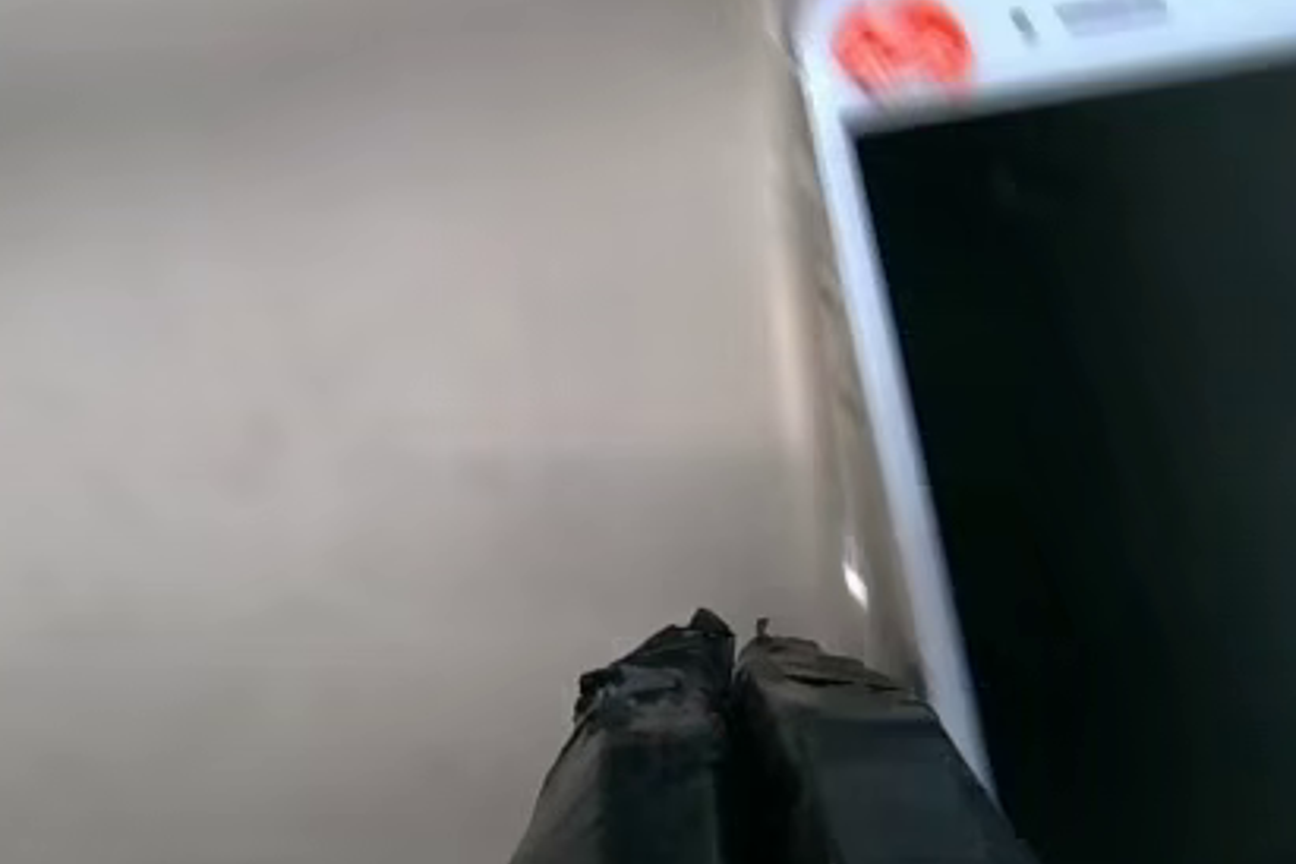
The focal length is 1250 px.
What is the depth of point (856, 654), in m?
0.107
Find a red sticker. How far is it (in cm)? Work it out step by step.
Position in the image: (897, 42)
Edges: (834, 51), (965, 33)
Apparent size = √((965 − 834)² + (51 − 33)²) = 132 px
Real size ≈ 1.3 cm
Depth = focal length × real size ÷ apparent size = 1250 × 1.3 ÷ 132 = 12.3 cm
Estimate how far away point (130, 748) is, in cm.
11.0
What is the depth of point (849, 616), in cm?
10.8
